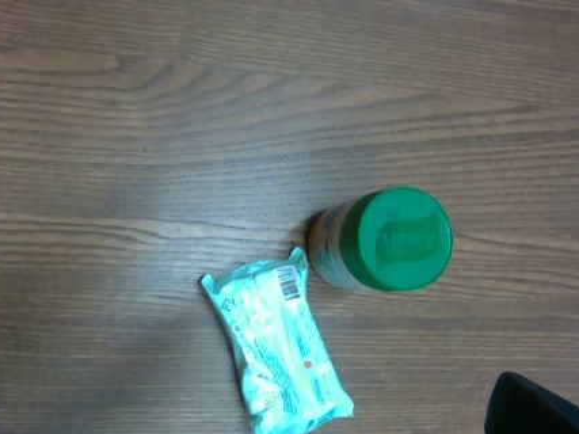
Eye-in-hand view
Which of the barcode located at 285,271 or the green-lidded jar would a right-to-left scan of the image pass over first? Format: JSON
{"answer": "the green-lidded jar"}

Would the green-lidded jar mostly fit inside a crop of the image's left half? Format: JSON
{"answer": "no"}

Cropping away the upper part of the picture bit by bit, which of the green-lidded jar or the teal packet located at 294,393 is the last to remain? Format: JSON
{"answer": "the teal packet"}

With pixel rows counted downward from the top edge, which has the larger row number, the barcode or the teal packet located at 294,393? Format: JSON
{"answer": "the teal packet"}

